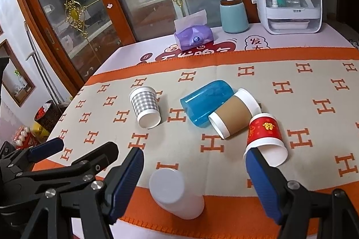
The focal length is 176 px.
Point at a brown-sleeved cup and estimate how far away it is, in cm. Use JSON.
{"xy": [234, 112], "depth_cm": 30.5}
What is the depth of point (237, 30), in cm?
64.6
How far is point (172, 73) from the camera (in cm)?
54.5
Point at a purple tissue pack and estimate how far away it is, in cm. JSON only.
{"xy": [193, 37], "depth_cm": 61.8}
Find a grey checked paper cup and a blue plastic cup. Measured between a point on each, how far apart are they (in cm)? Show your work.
Grey checked paper cup: pixel (145, 107), depth ≈ 37.5 cm
Blue plastic cup: pixel (207, 102), depth ≈ 34.6 cm
Offset across the image ≈ 13.3 cm
Depth offset = 37.5 - 34.6 = 2.9 cm
Distance = sqrt(offset across the image^2 + depth offset^2) = sqrt(13.3^2 + 2.9^2) = 13.6 cm
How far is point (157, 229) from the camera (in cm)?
23.2
